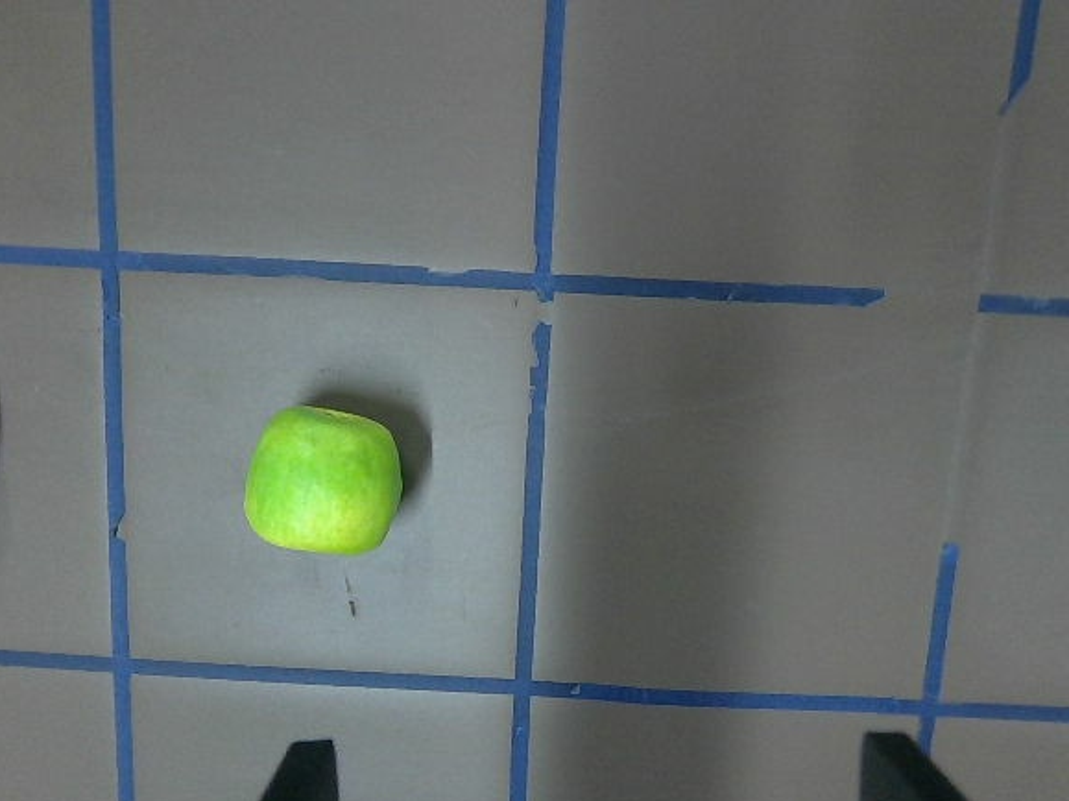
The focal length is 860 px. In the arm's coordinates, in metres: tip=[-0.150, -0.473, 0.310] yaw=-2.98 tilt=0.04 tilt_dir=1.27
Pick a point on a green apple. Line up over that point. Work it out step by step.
Green apple: at (324, 490)
Spot straight below the gripper: (563, 461)
Offset right in the image ≈ -0.119 m
Offset up in the image ≈ 0.000 m
Image right, in the arm's axes = (cos(yaw), sin(yaw)) = (cos(-2.98), sin(-2.98)) = (-0.987, -0.161)
Image up, in the arm's axes = (-sin(yaw), cos(yaw)) = (0.161, -0.987)
Move = offset right · image right + offset up · image up = -0.119 · (-0.987, -0.161) + 0.000 · (0.161, -0.987) = (0.117, 0.019) m
New position = tip + move = (-0.150, -0.473) + (0.117, 0.019) = (-0.033, -0.454) m
Length of the move = √(0.117² + 0.019²) = 0.119 m
Lined up already (within 0.02 m)? 0.119 ≥ 0.02, so no
